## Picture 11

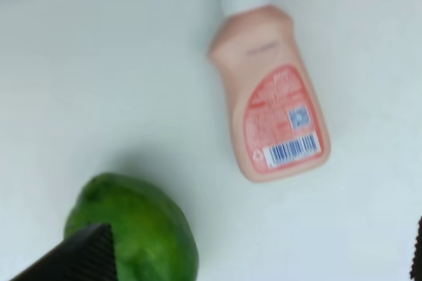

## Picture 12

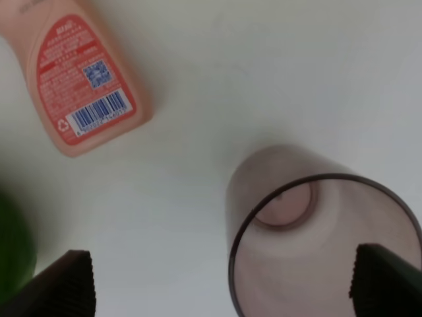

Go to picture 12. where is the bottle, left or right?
Left
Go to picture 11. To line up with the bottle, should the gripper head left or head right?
Right
